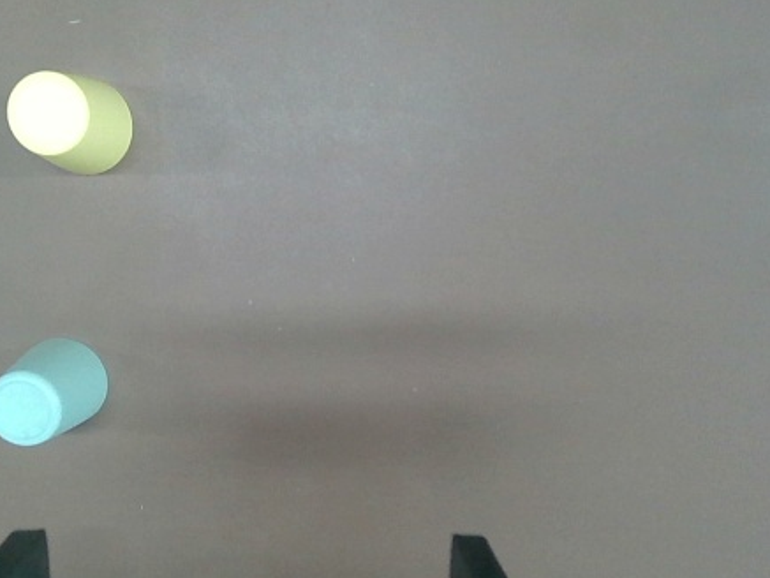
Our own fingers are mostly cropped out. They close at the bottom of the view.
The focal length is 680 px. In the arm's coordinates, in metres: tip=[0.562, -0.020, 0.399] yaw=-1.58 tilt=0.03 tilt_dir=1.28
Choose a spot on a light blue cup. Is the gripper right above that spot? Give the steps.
Light blue cup: pixel (57, 386)
Going straight down, the gripper lands at: (297, 321)
Offset right in the image ≈ -0.175 m
Offset up in the image ≈ -0.037 m
Image right, in the arm's axes = (cos(yaw), sin(yaw)) = (cos(-1.58), sin(-1.58)) = (-0.009, -1.000)
Image up, in the arm's axes = (-sin(yaw), cos(yaw)) = (1.000, -0.009)
Move = offset right × image right + offset up × image up = -0.175 × (-0.009, -1.000) + (-0.037) × (1.000, -0.009) = (-0.035, 0.175) m
Goal = tip + move = (0.562, -0.020) + (-0.035, 0.175) = (0.527, 0.155) m
Distance to move = √((-0.035)² + 0.175²) = 0.178 m
Lined up (within 0.02 m)? 0.178 ≥ 0.02, so no
